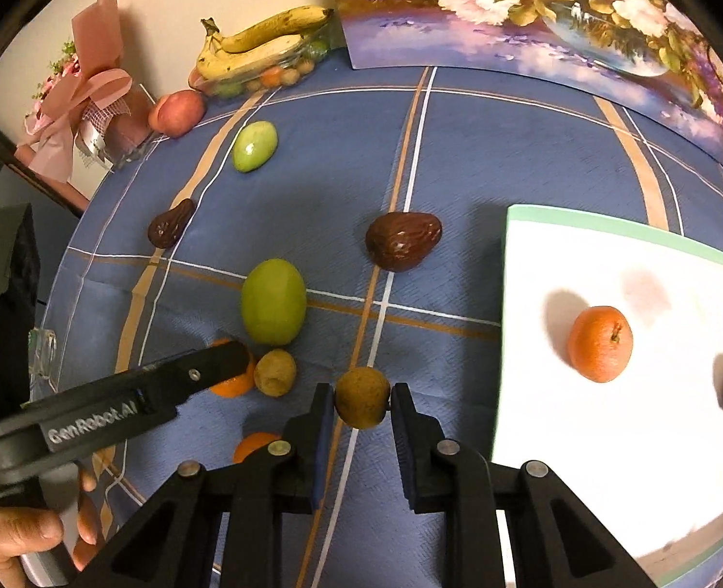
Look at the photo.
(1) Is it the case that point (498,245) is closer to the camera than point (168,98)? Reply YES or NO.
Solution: YES
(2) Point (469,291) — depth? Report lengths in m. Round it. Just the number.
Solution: 0.16
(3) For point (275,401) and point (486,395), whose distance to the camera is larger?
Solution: point (275,401)
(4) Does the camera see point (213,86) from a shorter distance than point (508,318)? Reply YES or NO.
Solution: NO
